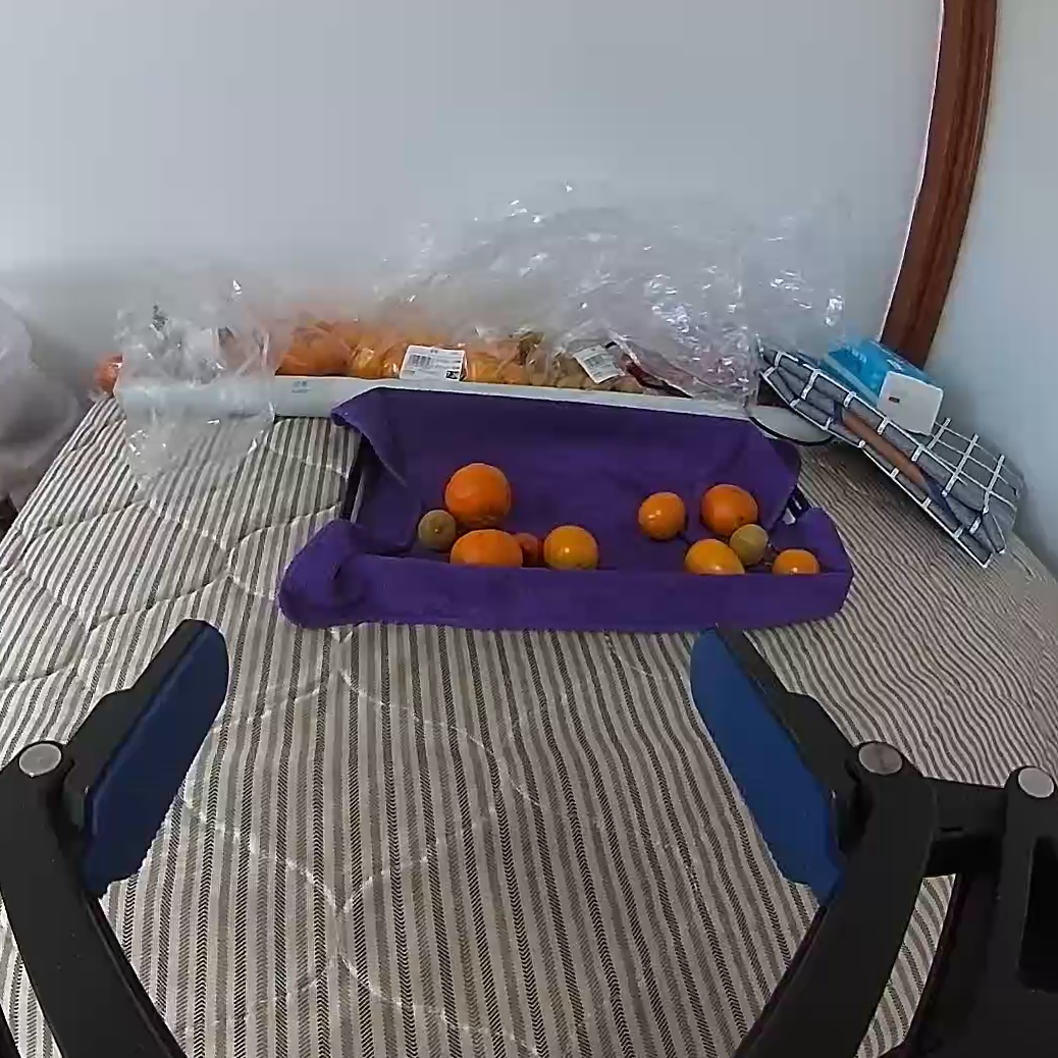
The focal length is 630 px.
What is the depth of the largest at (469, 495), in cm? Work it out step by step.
Physical size ≈ 4.3 cm
Endpoints: (443, 495), (512, 495)
Apparent size = 512 − 443 = 69 px
Distance from the camera = focal length × physical size / apparent size = 630 × 4.3 / 69 = 39.3 cm
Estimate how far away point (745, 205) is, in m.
0.625
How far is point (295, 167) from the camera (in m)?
0.565
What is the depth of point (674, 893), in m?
0.213
